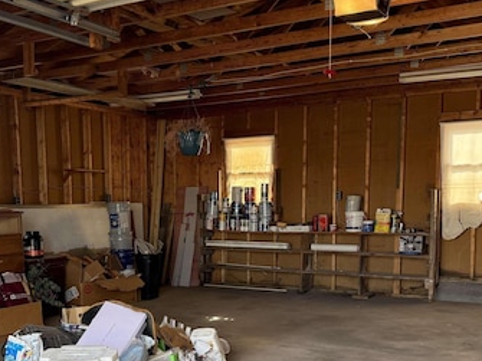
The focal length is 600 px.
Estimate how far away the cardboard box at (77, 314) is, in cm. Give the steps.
Endpoints: (62, 308), (91, 309)
Real span ≈ 24.9 cm
Apparent span = sqrt((91 - 62)^2 + (309 - 308)^2) = 29 px
Depth = focal length * real span / apparent span = 600 * 24.9 / 29 = 515.2 cm
